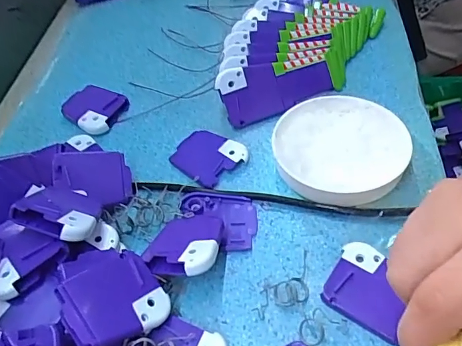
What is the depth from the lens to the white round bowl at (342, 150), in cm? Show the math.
Opposite edges: (272, 148), (413, 149)
Real size parallel to the image plane: about 11.6 cm
Size in pixels = sqrt((413 - 272)^2 + (149 - 148)^2) = 141 px
Focal length: about 430 px
Distance = focal length * real size / size in pixels = 430 * 11.6 / 141 = 35.4 cm
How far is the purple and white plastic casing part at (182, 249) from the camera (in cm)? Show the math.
Opposite edges: (143, 252), (218, 252)
Real size parallel to the image plane: about 5.3 cm
Size in pixels = 218 - 143 = 75 px
Distance = focal length * real size / size in pixels = 430 * 5.3 / 75 = 30.4 cm
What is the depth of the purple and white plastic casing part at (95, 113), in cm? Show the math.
Opposite edges: (118, 93), (84, 132)
Real size parallel to the image plane: about 5.2 cm
Size in pixels = sqrt((118 - 84)^2 + (132 - 93)^2) = 52 px
Distance = focal length * real size / size in pixels = 430 * 5.2 / 52 = 43.0 cm
